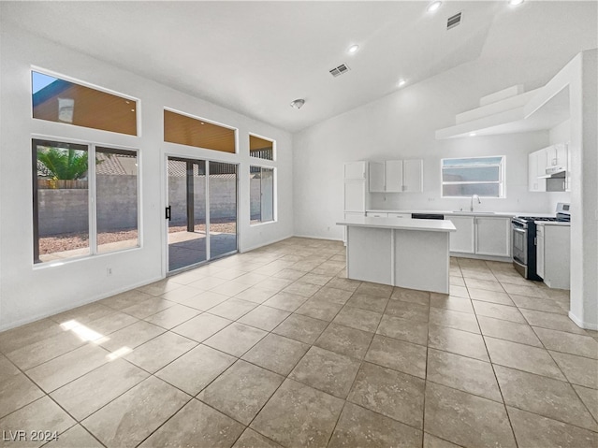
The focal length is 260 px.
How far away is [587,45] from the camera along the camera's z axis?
12.2ft

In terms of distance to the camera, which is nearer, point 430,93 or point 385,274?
point 385,274

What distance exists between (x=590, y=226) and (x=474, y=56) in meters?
4.62

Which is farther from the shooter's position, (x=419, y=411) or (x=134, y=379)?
(x=134, y=379)

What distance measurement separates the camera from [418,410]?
1684 mm

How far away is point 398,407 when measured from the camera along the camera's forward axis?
171cm

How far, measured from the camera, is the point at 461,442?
4.76 ft

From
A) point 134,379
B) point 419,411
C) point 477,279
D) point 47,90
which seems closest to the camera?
point 419,411

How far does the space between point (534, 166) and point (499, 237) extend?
1524 millimetres

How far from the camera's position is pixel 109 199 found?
3758mm

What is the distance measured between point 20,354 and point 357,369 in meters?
3.00

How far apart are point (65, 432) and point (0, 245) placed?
2336 mm

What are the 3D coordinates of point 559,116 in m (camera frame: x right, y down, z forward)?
(4.25, -1.76, 4.23)

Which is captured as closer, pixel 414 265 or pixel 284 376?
pixel 284 376

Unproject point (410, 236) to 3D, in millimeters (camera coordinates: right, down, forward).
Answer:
(1654, 180, 3841)

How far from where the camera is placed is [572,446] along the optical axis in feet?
4.68

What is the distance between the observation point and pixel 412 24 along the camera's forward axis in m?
4.01

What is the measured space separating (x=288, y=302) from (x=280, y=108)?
4.79m

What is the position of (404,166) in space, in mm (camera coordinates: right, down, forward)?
(2662, -1464, 6509)

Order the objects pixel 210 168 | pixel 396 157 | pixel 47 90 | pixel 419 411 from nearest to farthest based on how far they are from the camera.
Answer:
pixel 419 411 → pixel 47 90 → pixel 210 168 → pixel 396 157

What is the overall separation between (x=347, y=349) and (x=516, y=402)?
3.92 ft

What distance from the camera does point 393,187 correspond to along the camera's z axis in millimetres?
6630

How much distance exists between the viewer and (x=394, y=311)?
3118 millimetres
